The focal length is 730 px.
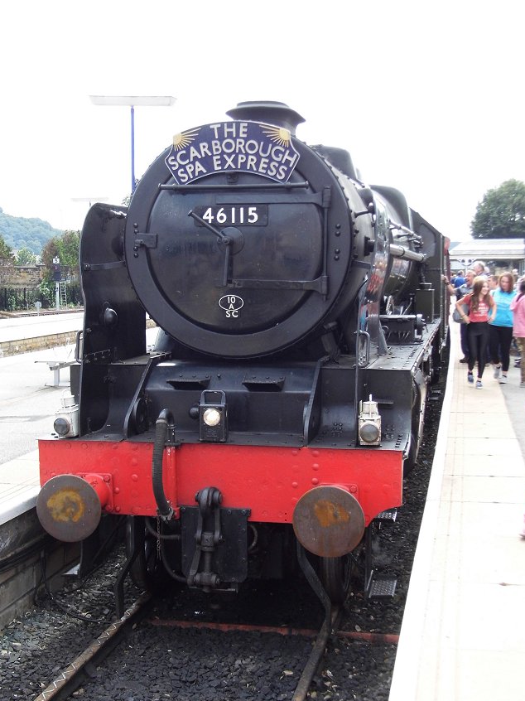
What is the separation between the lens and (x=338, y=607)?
4345 mm

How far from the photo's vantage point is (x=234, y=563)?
395cm

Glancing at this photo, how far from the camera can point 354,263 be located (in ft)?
14.1

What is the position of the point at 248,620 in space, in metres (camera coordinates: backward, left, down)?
(-4.45, 0.09, 1.64)

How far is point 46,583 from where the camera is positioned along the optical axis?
4.78 metres

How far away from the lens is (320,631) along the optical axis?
418 centimetres

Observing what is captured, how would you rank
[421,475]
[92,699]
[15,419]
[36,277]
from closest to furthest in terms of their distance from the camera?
[92,699] < [421,475] < [15,419] < [36,277]

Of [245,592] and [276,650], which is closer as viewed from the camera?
[276,650]

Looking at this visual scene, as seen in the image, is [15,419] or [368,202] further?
[15,419]

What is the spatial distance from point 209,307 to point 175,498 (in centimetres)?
115

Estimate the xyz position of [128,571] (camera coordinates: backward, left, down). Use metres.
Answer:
(-4.72, 0.86, 1.43)

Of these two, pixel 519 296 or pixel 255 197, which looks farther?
pixel 519 296

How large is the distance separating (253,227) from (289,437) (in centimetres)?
123

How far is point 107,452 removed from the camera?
4.07 metres

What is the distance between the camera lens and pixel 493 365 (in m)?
11.1

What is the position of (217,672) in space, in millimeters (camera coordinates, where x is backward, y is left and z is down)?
(-3865, 239, 1705)

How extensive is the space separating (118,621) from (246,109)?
323 centimetres

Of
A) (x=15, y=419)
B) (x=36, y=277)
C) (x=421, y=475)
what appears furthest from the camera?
(x=36, y=277)

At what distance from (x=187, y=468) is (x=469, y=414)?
5.15 meters

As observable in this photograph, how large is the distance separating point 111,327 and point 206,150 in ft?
4.28

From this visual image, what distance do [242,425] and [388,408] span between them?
2.78ft

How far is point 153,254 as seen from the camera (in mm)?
4423

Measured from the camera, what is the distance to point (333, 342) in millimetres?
4475
